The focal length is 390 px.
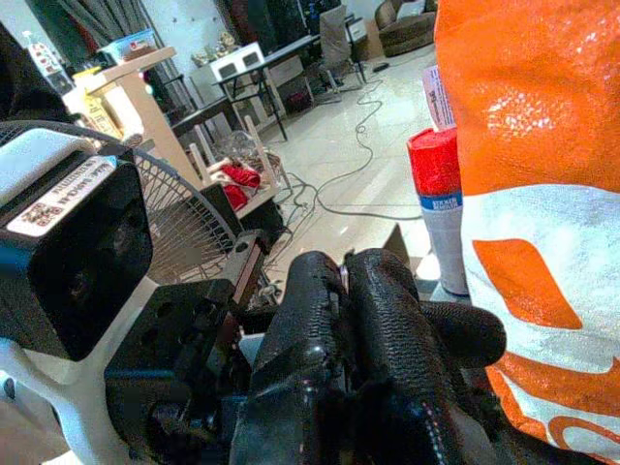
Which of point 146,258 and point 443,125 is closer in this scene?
point 146,258

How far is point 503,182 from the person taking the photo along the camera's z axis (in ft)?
0.740

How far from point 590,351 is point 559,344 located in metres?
0.017

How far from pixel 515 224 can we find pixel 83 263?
22.3 centimetres

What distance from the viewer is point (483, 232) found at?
256 millimetres

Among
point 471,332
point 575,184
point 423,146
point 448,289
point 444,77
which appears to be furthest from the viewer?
point 448,289

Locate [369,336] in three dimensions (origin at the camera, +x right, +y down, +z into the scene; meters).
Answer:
(0.010, 0.019, 0.067)

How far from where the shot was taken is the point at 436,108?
303mm

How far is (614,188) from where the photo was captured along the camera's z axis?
0.580 feet

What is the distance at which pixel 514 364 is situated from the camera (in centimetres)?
28.3

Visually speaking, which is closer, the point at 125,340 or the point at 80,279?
the point at 80,279

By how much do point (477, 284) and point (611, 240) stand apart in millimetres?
110

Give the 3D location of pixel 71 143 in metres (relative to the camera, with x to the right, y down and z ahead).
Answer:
(-0.059, -0.021, 0.096)

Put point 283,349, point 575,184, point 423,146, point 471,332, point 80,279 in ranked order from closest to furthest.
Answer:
point 283,349 < point 80,279 < point 471,332 < point 575,184 < point 423,146

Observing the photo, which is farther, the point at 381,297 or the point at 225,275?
the point at 225,275

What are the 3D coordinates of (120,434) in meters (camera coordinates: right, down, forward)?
(-0.055, 0.059, 0.112)

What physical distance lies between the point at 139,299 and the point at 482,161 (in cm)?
20.2

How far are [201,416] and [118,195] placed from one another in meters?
0.064

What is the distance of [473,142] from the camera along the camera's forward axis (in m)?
0.235

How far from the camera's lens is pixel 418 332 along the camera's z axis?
6.6 centimetres

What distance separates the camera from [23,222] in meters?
0.079

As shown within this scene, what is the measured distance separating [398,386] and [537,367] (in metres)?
0.259

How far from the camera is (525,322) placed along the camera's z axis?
10.03 inches
